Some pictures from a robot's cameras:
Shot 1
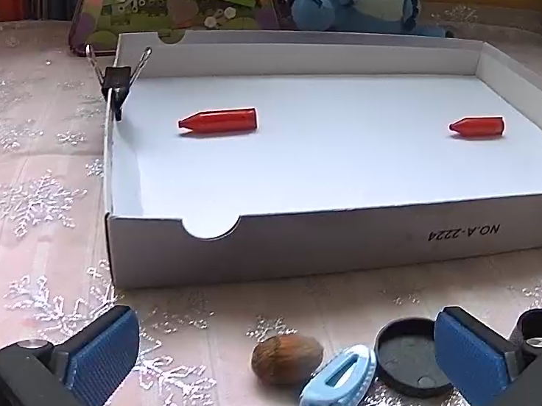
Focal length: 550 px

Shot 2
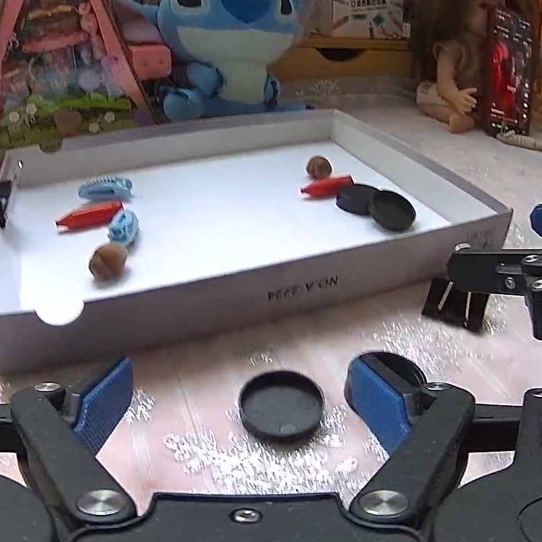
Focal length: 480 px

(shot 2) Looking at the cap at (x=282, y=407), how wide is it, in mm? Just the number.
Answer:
33
